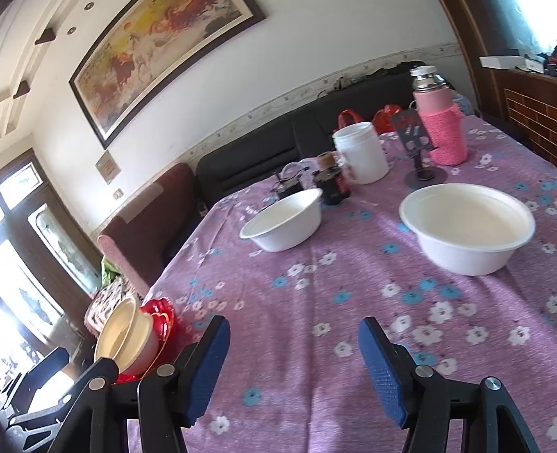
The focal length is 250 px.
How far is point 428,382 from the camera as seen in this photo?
0.058 m

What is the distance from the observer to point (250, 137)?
5.406 ft

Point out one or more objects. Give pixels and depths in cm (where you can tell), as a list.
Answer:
- plates [162, 318]: 38.8 cm
- bowl [123, 340]

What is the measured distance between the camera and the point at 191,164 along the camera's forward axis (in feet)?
6.700

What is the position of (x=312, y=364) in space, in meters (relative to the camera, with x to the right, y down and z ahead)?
(0.033, 0.138, 0.225)

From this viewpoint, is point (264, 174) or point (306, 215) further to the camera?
point (264, 174)

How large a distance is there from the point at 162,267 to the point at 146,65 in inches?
64.89

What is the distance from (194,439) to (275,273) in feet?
0.873

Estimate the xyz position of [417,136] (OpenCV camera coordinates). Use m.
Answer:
(0.232, -0.161, 0.362)

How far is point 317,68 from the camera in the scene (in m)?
1.466

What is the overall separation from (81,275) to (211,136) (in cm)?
251.7

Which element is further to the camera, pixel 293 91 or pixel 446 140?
pixel 293 91

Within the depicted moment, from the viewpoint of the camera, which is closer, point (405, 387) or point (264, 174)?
point (405, 387)

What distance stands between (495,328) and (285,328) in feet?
0.766

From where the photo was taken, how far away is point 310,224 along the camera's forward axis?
1.246 ft

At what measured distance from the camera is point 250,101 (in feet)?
5.511

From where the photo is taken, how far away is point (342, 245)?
1.160 ft

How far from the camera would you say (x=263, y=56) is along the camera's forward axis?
1.472m
